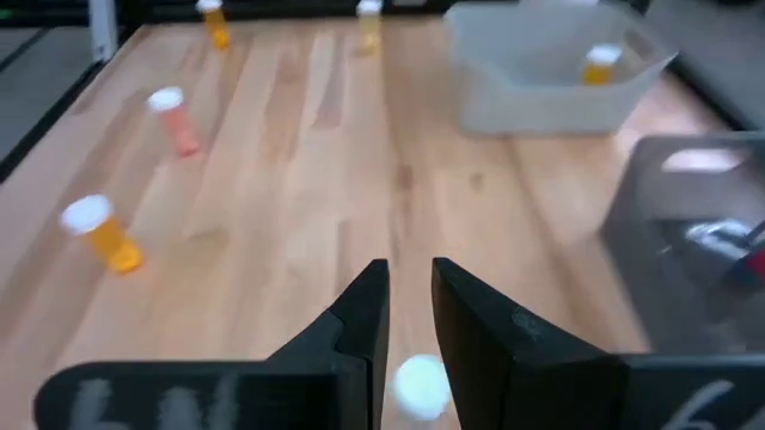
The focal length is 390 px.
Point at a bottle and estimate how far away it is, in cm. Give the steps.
Location: (89, 221)
Opposite edges: (74, 202), (138, 266)
Span in the image = √((138 − 74)² + (266 − 202)²) = 91 px
Real span ≈ 6.4 cm
Distance = focal length × real span / span in the image = 390 × 6.4 / 91 = 27.4 cm
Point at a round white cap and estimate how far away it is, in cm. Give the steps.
Location: (604, 54)
Opposite edges: (587, 54), (620, 54)
Span in the image = 620 − 587 = 33 px
Real span ≈ 3.0 cm
Distance = focal length × real span / span in the image = 390 × 3.0 / 33 = 35.5 cm
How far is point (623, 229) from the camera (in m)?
0.28
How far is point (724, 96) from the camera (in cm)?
41.1
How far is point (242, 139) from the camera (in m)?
0.40
